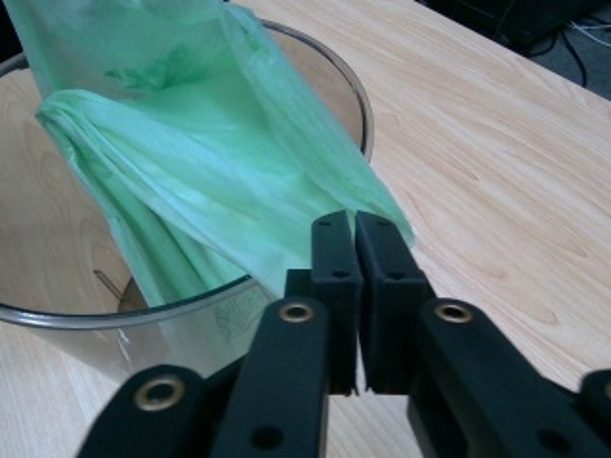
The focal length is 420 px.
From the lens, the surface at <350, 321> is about 0.078 metres away.
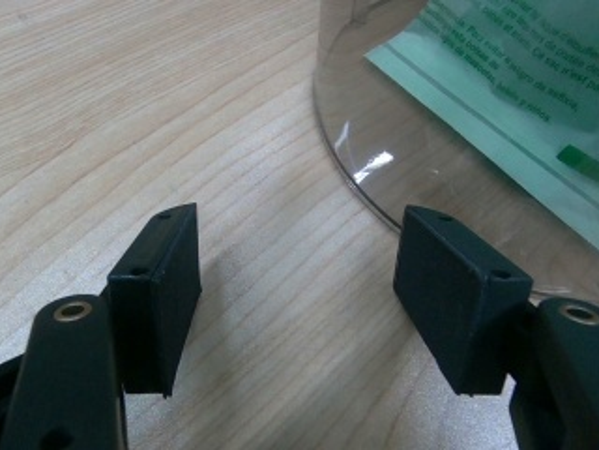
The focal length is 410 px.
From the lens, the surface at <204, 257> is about 0.110 metres away.
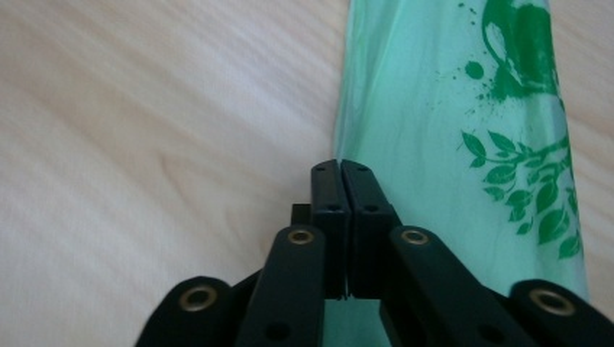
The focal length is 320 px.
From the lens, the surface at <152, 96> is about 0.120 metres away.
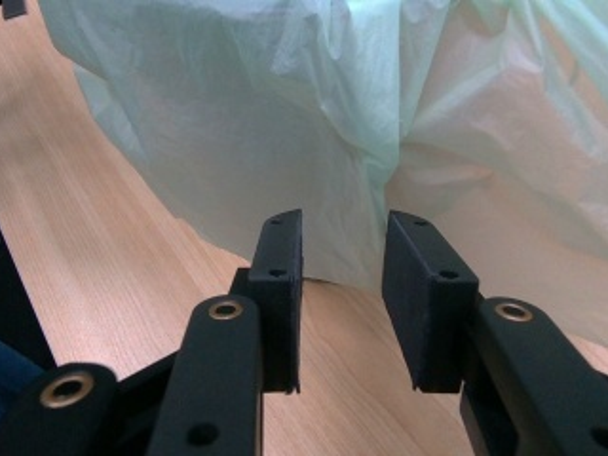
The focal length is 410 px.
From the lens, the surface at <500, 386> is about 0.059 metres away.
